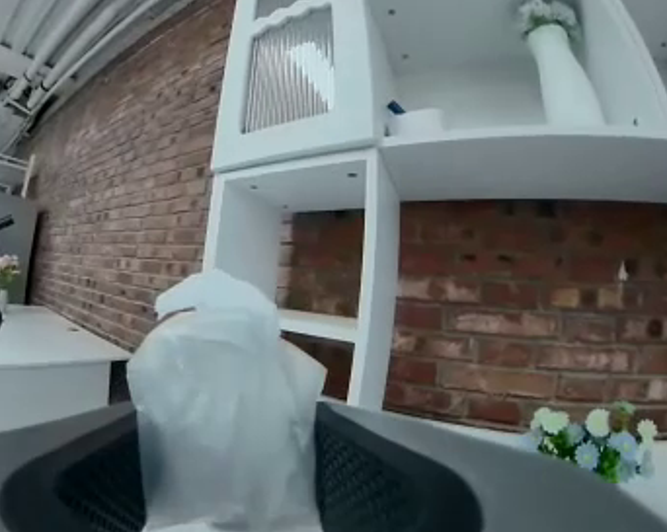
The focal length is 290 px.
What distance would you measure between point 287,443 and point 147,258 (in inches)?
44.20

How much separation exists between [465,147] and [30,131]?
13.549ft

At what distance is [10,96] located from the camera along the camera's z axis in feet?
4.412

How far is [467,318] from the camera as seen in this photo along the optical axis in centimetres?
62.1

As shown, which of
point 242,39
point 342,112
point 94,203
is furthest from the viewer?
point 94,203

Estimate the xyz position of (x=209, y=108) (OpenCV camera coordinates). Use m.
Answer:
(-0.428, -0.595, 0.942)

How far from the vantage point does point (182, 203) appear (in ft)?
3.054

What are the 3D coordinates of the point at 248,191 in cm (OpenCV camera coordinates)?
(-15.9, -14.5, 54.2)

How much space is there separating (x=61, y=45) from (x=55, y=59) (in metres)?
0.230

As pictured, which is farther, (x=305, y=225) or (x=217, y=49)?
(x=217, y=49)

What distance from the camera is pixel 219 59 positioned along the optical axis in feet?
3.141

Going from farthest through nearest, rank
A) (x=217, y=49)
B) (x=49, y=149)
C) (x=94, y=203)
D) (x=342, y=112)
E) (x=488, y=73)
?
(x=49, y=149), (x=94, y=203), (x=217, y=49), (x=488, y=73), (x=342, y=112)

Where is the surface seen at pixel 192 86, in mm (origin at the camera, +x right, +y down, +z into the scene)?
(-538, -752, 997)

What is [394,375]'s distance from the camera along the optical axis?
648mm

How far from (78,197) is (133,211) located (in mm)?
683

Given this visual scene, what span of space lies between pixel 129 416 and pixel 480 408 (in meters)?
0.685

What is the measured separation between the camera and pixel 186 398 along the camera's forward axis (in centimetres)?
6.9

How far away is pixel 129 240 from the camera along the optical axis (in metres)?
1.019

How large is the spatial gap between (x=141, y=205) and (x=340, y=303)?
0.912 metres

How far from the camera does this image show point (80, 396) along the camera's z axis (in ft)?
2.220

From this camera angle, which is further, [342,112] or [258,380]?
[342,112]

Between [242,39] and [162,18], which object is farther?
[162,18]

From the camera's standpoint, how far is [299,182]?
1.618ft
